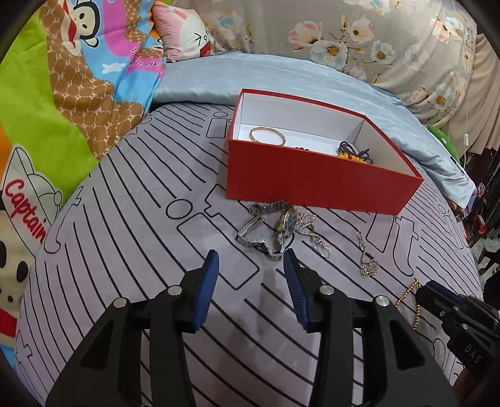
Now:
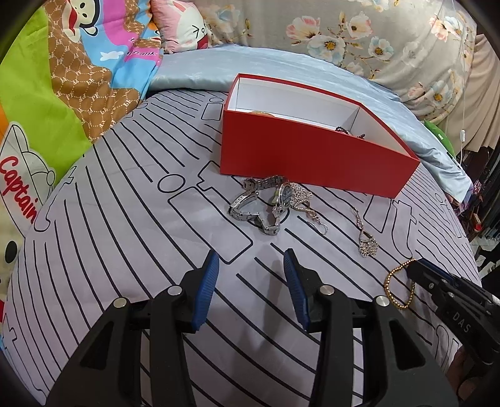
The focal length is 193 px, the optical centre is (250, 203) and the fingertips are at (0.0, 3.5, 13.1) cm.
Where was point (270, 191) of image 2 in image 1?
[276, 215]
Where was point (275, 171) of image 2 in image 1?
[280, 195]
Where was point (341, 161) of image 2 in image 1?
[345, 185]
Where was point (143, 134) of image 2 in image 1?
[149, 153]
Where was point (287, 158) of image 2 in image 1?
[292, 184]
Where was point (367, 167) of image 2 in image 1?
[370, 189]
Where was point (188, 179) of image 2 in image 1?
[195, 204]
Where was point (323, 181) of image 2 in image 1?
[327, 203]
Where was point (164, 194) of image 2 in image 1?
[173, 221]
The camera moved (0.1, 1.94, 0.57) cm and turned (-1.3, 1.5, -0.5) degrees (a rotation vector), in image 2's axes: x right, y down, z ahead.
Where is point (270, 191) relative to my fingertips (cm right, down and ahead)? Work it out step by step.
In image 1: (276, 215)
Lens distortion: small
With the camera's turn undone = (276, 215) rotated by (1.3, -1.5, 0.5) degrees = (271, 211)
Shift in y = 211 − 191 = 20 px
Pixels from centre = 211 − 203 = 8 px
Depth = (focal length × move down − pixels from centre × move ahead) / shift = (193 × 1.94 − 8 × 0.57) / 20 = (374.42 − 4.56) / 20 = 369.86 / 20 = 18.5 cm
Right of the camera = (x − centre x) × depth / focal length = (270 − 250) × 18.5 / 193 = 1.9 cm
Down from the camera = (y − centre y) × depth / focal length = (191 − 203) × 18.5 / 193 = -1.2 cm
Offset = (right, down, depth) − fingertips = (1.9, -1.2, 18.5) − (0.0, 3.5, 13.1) = (1.9, -4.7, 5.4) cm
If I closed now, would that point be between the fingertips? no
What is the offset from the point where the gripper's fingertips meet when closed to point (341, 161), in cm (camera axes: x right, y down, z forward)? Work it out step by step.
In image 1: (345, 185)
Lens distortion: too large to triangulate
Depth by eye ≈ 16.7 cm
Right of the camera ≈ 8.8 cm
Down from the camera ≈ -4.0 cm
Offset = (right, down, depth) − fingertips = (8.8, -4.0, 16.7) − (0.0, 3.5, 13.1) = (8.8, -7.5, 3.6) cm
If I closed now, would that point be between the fingertips? no
